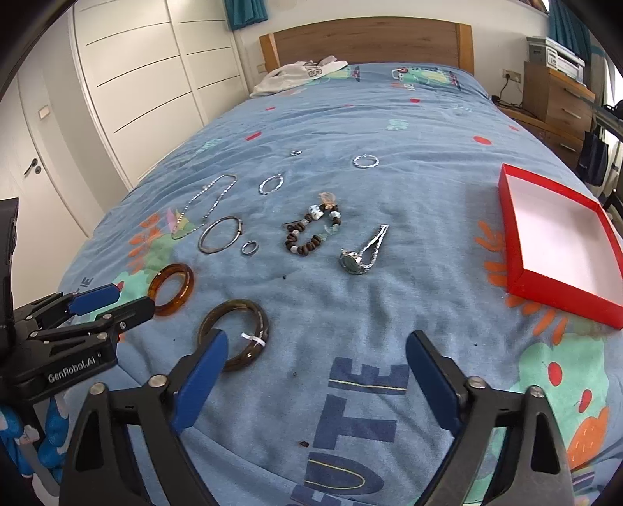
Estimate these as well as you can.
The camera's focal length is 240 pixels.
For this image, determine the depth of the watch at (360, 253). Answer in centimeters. 23.0
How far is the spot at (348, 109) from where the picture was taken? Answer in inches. 22.7
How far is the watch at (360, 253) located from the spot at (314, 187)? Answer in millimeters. 136
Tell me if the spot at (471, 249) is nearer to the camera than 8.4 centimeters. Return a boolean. False
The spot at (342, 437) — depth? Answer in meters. 0.138
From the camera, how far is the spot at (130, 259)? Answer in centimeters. 32.3
